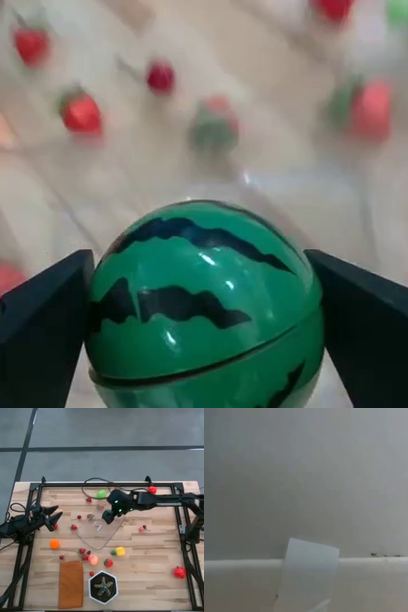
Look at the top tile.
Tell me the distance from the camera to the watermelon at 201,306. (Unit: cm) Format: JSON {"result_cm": 7.6}
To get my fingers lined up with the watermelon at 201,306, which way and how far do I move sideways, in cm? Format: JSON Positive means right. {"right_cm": -0.5}
